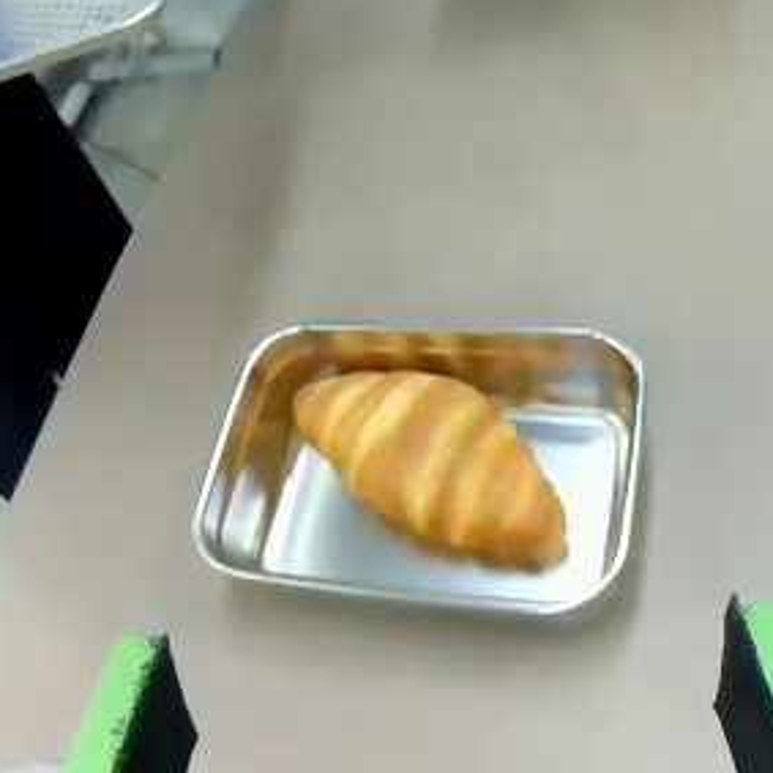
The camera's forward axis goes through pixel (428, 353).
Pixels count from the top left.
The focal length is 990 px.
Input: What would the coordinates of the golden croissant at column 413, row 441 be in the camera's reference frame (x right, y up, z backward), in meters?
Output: -0.007, -0.037, -0.424
